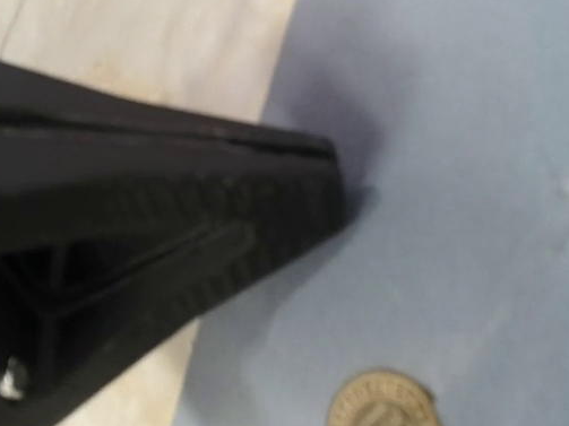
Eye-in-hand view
Q: distance from camera to the spot at pixel [175, 367]?
[a] 10.9 inches [b] 5.1 inches [c] 2.4 inches
A: b
Q: How far is it from the spot at pixel [338, 109] over to the spot at pixel [182, 379]?
[a] 1.7 inches [b] 2.8 inches [c] 0.6 inches [d] 1.0 inches
A: b
Q: Which is closest to the camera between the spot at pixel [10, 60] and the spot at pixel [338, 109]?
[a] the spot at pixel [338, 109] [b] the spot at pixel [10, 60]
A: a
Q: In this picture, how far from the camera is the spot at pixel [182, 379]?
[a] 9.0 inches [b] 2.8 inches [c] 5.0 inches [d] 16.1 inches
A: c
Q: How much further from the lens than the spot at pixel [52, 141] is the spot at pixel [347, 415] in inches?
A: 0.8 inches.
